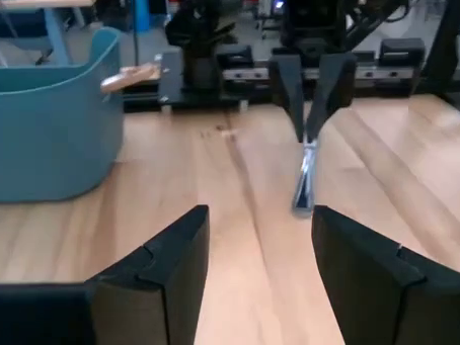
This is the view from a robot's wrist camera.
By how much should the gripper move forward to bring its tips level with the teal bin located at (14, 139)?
Approx. 14.8 cm.
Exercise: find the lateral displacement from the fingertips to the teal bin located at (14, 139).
Left 18.0 cm.
